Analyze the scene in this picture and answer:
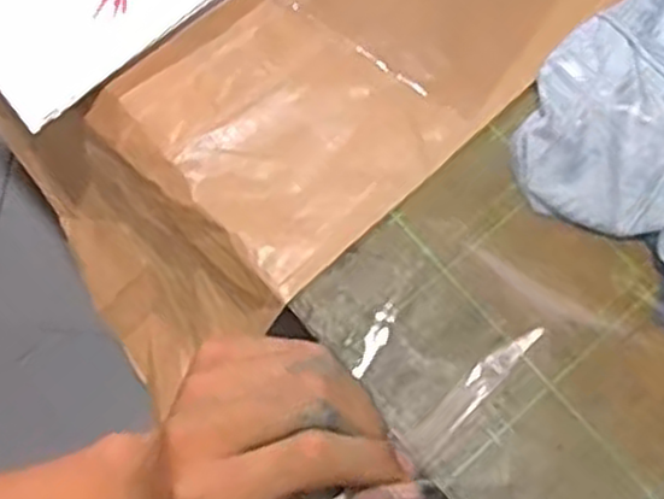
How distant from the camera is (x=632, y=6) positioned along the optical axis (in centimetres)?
65.1

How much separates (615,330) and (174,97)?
34.9cm

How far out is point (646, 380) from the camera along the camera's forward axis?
592mm

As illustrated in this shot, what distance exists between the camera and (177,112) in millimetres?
639

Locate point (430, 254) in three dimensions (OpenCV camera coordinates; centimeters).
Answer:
(6.7, 0.2, 60.9)

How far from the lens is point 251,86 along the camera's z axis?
64.7 centimetres

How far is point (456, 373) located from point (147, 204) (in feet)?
0.881

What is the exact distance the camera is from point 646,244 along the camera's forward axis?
1.979 ft

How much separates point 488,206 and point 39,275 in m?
1.083

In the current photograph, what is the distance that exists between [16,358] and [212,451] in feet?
4.233

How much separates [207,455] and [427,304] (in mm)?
306

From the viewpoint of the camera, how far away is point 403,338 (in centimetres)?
59.4

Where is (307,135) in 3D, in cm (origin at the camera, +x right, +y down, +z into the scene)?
(-1.8, -8.3, 63.6)

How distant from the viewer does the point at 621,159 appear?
2.008ft

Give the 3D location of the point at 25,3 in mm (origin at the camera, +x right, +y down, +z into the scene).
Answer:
(-234, -188, 653)

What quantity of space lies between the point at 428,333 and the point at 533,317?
0.236 ft

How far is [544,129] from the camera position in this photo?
619 mm

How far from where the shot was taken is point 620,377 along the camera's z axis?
1.947ft
